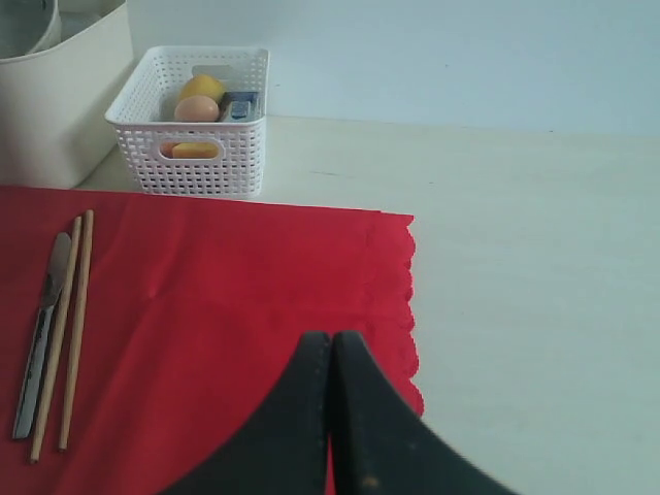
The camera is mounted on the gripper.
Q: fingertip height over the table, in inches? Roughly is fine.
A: I'd estimate 8 inches.
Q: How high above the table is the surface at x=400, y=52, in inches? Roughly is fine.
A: Its height is 4 inches.
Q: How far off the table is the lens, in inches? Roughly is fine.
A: It's 12 inches up.
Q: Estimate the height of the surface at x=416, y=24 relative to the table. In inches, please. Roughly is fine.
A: Its height is 5 inches.
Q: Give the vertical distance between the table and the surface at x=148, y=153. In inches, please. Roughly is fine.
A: It's 2 inches up.
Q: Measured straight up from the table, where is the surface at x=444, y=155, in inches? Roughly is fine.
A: It's 0 inches up.
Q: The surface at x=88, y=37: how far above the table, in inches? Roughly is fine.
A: It's 5 inches up.
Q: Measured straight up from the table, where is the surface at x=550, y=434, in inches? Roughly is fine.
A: Its height is 0 inches.
